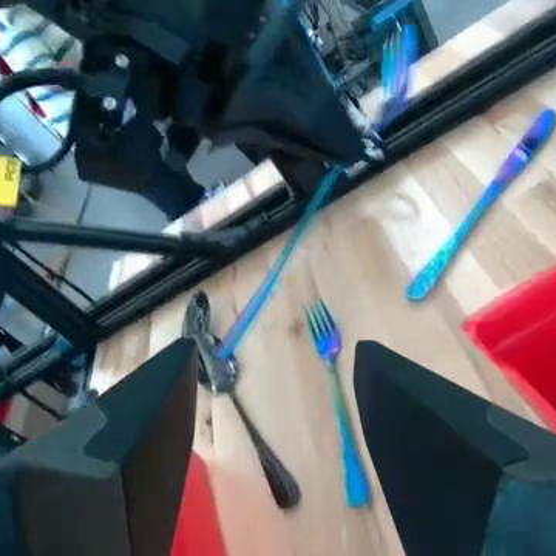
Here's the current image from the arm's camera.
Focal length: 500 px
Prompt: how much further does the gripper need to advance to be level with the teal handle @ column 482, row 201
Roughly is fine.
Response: I'd say 13 inches.

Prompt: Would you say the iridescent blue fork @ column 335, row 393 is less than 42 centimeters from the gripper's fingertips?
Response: Yes.

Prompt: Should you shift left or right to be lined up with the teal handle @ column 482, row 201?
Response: Right.

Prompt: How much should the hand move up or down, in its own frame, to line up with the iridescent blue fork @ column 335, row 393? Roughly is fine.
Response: Go 7 inches down.

